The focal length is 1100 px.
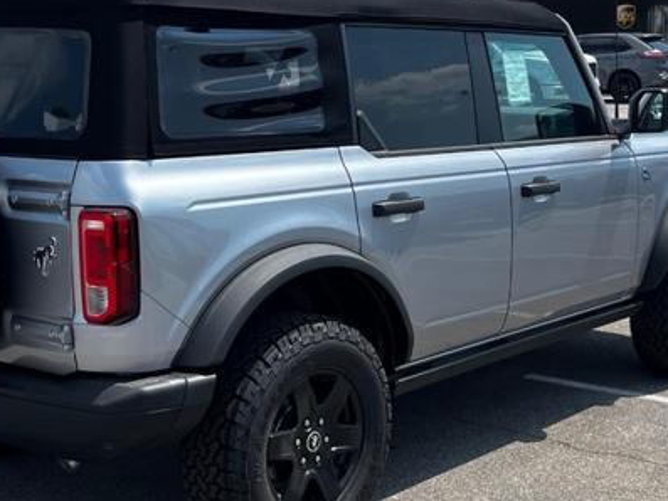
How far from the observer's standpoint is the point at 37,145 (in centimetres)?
334

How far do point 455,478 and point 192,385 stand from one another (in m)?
1.57

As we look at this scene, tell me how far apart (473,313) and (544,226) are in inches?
22.1

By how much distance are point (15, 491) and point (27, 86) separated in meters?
1.72

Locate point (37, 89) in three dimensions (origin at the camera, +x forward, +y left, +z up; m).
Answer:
(3.42, 0.93, 0.50)

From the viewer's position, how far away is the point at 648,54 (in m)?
27.1

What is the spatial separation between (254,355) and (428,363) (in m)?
1.00

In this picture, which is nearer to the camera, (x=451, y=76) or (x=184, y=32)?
(x=184, y=32)

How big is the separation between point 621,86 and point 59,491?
963 inches

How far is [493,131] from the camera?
4.56 metres

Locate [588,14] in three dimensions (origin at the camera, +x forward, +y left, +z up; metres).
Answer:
(30.73, -7.06, 6.57)

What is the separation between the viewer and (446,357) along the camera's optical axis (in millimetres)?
4350

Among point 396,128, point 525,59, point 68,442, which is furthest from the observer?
point 525,59

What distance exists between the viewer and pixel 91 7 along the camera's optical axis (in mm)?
3291

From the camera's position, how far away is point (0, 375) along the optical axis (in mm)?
3355

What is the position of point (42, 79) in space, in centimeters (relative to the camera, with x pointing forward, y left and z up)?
(341, 91, 53)

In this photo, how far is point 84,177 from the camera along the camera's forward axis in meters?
3.14

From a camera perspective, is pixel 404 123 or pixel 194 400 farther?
pixel 404 123

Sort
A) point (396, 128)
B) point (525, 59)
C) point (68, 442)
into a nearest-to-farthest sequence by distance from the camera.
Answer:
point (68, 442)
point (396, 128)
point (525, 59)

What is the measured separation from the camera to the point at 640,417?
5.21 meters

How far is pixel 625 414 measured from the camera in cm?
527

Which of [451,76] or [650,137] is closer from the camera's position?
[451,76]

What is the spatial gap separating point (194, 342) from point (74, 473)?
149 centimetres
